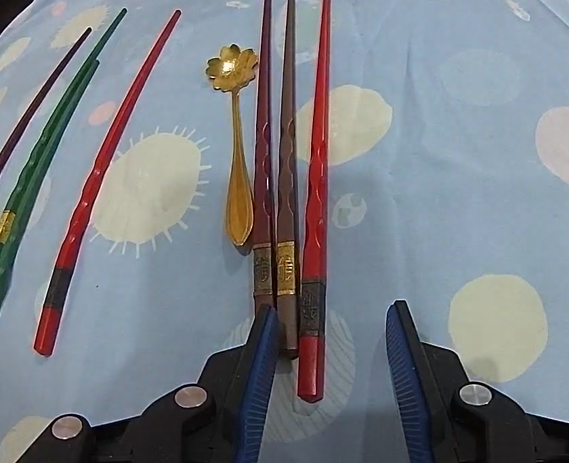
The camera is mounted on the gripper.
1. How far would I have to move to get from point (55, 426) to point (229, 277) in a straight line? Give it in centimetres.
9.1 cm
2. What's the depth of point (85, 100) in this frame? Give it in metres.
0.245 m
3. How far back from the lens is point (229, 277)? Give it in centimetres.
15.4 cm
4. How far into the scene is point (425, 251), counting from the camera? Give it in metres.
0.137 m
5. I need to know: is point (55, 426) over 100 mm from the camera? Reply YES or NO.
NO
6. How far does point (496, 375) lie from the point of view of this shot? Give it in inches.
4.4 in
